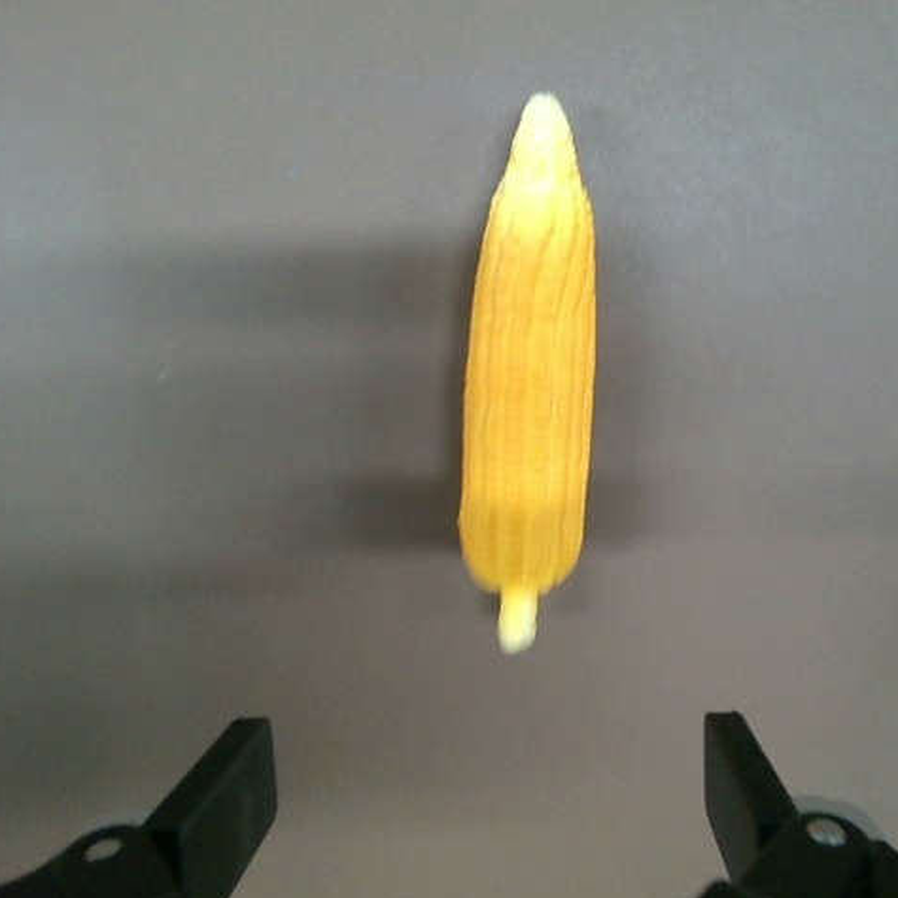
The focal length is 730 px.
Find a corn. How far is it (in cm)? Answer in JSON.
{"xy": [528, 382], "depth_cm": 25.5}
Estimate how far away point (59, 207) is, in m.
0.28
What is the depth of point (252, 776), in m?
0.14
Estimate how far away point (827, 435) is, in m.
0.30
